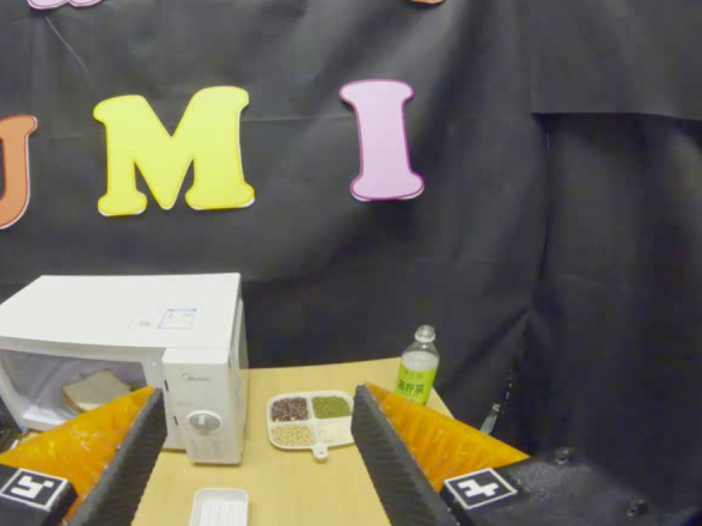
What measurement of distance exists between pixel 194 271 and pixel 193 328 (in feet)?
1.221

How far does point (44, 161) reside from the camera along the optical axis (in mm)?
617

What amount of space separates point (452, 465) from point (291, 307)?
809mm

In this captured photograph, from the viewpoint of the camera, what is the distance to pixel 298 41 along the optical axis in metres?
0.713

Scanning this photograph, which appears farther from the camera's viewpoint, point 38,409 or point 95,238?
point 95,238

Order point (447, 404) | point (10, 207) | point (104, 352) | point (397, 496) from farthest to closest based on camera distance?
point (447, 404) → point (10, 207) → point (104, 352) → point (397, 496)

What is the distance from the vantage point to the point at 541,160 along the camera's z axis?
2.901 feet

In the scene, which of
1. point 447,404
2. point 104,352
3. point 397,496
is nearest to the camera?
point 397,496

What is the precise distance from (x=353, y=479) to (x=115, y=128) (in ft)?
2.935

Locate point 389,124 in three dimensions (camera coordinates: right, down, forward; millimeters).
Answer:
(99, -340, 796)

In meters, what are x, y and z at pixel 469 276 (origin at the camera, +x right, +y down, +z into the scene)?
(0.309, 0.042, 0.951)

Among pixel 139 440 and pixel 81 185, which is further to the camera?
pixel 81 185

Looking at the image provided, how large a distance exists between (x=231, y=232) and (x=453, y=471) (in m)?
0.782

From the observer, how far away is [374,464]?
4.52 inches

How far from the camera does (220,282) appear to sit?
644 mm

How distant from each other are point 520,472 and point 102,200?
2.869 ft

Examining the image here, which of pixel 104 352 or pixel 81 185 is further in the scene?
pixel 81 185

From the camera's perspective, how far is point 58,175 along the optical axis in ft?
2.093

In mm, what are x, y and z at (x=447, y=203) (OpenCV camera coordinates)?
(236, -153, 880)

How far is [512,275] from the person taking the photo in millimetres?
973

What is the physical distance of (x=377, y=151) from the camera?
809mm

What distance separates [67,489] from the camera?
5.4 centimetres

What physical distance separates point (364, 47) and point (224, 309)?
705 mm
